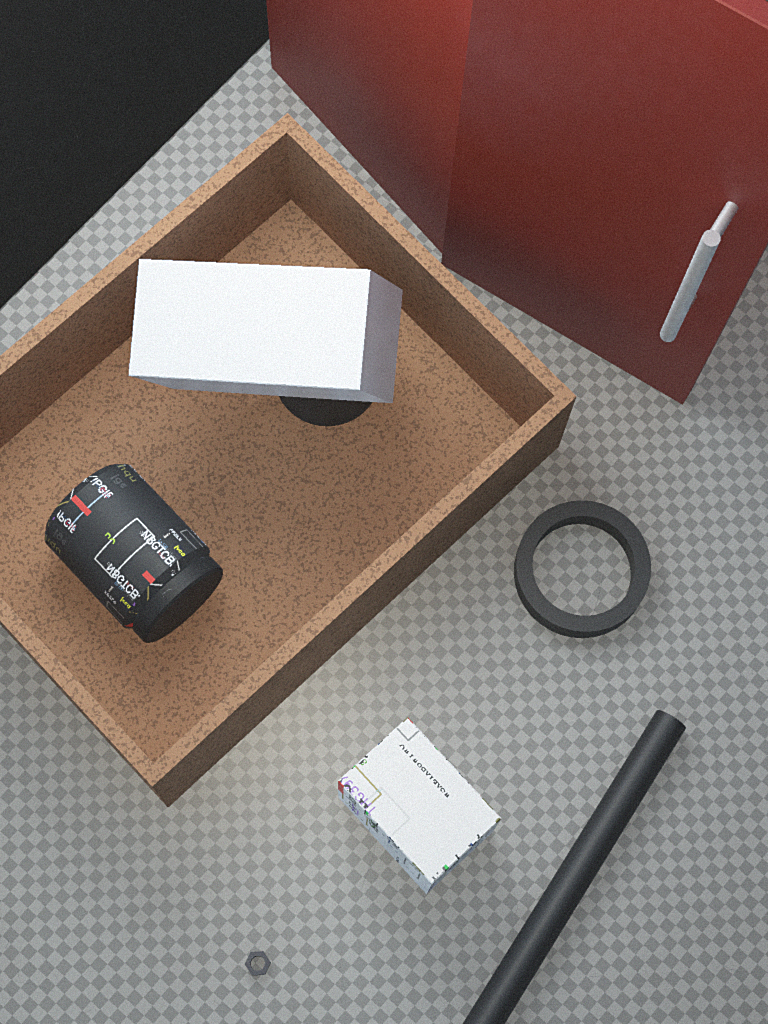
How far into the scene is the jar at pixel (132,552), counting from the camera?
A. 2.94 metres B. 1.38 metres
B
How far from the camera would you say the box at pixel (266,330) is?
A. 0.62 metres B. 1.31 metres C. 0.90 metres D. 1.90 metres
B
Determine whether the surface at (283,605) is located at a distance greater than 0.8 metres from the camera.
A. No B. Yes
B
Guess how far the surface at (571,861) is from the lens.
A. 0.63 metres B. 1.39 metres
B
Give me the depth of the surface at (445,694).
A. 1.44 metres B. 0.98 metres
A
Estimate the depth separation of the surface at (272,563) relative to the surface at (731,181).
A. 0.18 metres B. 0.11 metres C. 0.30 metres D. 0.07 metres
C
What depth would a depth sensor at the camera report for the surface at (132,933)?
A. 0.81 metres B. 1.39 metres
B
